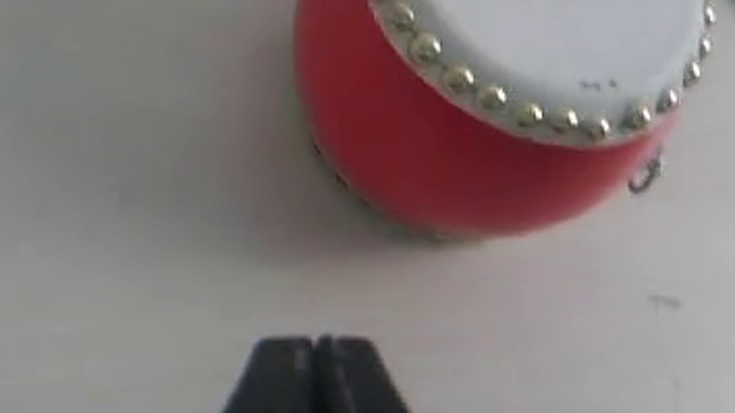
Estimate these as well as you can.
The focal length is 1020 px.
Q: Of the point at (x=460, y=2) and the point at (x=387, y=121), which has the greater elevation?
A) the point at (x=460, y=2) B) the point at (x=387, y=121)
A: A) the point at (x=460, y=2)
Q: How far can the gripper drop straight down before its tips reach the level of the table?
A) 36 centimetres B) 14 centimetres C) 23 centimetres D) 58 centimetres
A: C) 23 centimetres
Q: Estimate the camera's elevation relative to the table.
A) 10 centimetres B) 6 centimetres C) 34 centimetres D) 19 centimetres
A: C) 34 centimetres
